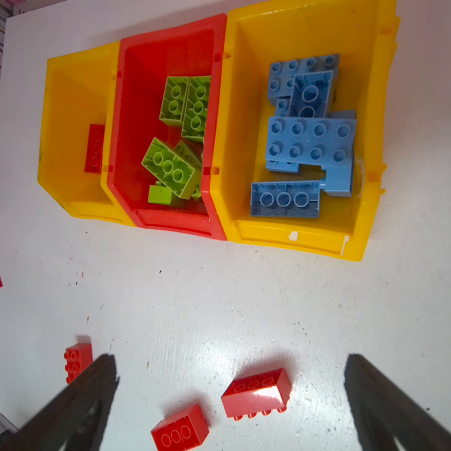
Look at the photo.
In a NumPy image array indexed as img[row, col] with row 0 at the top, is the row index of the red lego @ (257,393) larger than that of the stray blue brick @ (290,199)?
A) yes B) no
A

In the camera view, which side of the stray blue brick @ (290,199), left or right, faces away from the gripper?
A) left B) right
B

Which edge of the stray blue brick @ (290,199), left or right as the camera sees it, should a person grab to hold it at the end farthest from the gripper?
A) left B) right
B

